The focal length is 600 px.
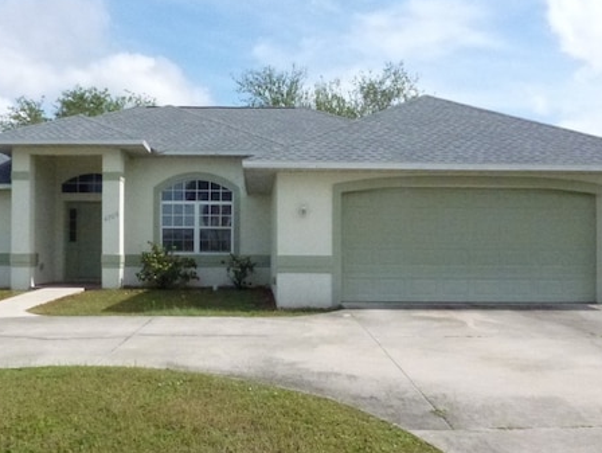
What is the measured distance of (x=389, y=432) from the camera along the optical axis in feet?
16.5

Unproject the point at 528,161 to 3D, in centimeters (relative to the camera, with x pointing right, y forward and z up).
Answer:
(459, 1232, 131)

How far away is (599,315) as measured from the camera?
11543mm

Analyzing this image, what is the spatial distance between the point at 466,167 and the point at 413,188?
46.2 inches

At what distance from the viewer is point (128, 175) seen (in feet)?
54.4

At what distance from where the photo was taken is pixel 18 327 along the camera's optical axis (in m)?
9.92

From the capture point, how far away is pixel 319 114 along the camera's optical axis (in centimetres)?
2152

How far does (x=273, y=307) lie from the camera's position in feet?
41.4

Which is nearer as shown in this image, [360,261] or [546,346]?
[546,346]

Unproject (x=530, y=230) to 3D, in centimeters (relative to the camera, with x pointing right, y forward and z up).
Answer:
(479, 1286, -7)

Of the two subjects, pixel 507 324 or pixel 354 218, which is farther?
pixel 354 218

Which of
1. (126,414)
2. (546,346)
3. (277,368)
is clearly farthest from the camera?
(546,346)

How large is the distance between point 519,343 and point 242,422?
17.4 ft

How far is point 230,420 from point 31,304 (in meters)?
9.34

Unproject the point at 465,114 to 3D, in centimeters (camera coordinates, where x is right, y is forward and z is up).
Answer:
(412, 1518, 281)

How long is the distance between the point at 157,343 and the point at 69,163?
10.9 metres

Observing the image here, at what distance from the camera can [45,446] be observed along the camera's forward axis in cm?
462

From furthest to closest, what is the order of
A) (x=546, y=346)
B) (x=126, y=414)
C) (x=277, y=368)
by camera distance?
(x=546, y=346) > (x=277, y=368) > (x=126, y=414)

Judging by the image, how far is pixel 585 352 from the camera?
8.39 meters

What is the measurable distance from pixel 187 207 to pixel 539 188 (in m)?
9.16

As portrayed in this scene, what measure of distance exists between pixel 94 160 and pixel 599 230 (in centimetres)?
1323

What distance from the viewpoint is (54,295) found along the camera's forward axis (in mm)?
14365
